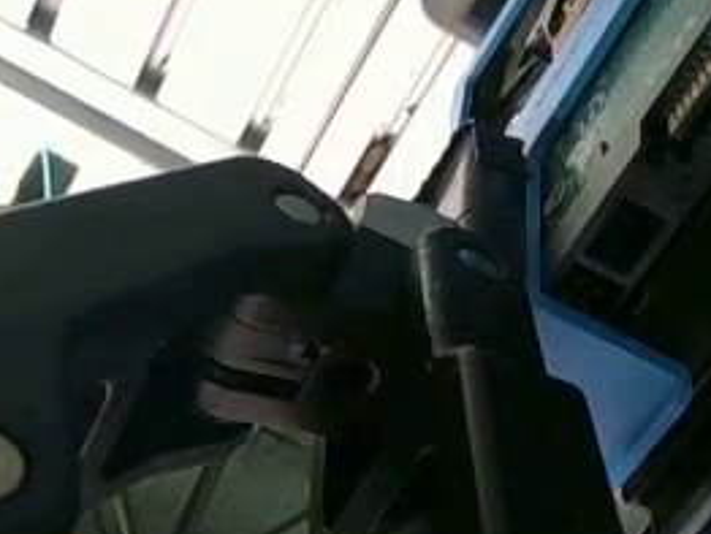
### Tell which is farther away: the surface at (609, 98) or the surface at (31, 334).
the surface at (609, 98)

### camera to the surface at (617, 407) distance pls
128 mm

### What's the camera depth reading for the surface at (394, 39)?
368 mm

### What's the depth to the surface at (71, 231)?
95 mm

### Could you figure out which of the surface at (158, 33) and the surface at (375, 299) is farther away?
the surface at (158, 33)

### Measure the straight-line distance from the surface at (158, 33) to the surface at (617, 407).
291 mm

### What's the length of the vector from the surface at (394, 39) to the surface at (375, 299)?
269 mm

